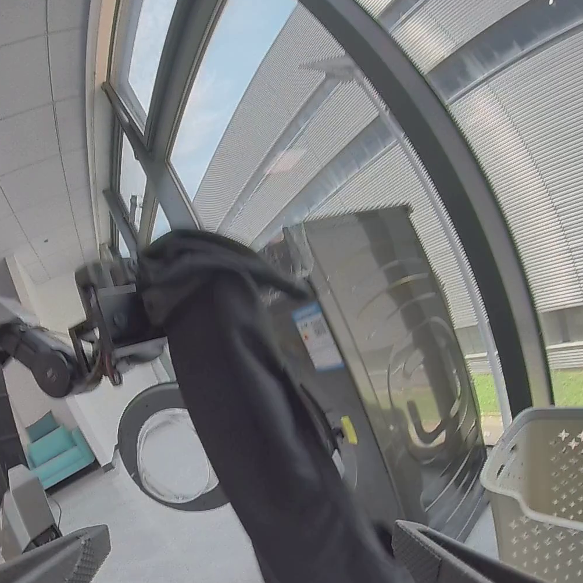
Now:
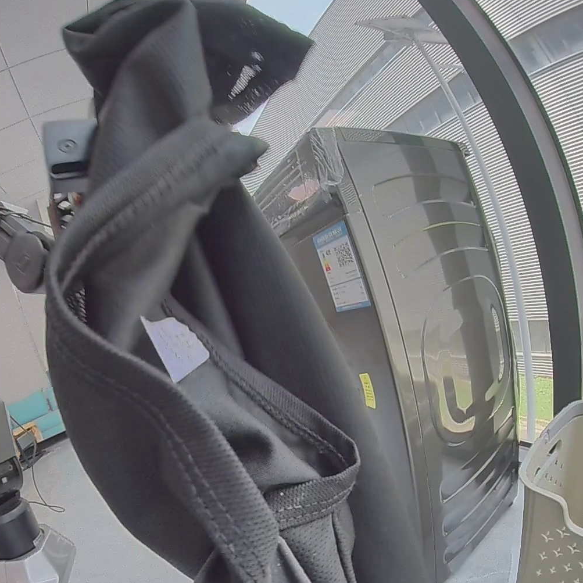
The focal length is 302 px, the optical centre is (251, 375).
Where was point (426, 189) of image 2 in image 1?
[383, 255]
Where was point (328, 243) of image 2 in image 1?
[305, 318]
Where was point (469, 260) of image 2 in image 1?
[424, 307]
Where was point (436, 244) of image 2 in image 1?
[395, 300]
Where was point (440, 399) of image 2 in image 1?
[409, 424]
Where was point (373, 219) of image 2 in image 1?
[340, 294]
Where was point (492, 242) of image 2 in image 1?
[440, 285]
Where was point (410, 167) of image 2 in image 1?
[368, 239]
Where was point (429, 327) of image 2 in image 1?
[393, 371]
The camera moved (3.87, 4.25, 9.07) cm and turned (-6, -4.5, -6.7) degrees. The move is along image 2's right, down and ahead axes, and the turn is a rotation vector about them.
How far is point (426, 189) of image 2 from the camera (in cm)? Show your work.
Match in image 1: (383, 255)
Lens distortion: too large to triangulate
Estimated depth: about 37.8 cm
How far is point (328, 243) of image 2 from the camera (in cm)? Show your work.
Match in image 1: (305, 318)
Lens distortion: too large to triangulate
Estimated depth: about 38.0 cm
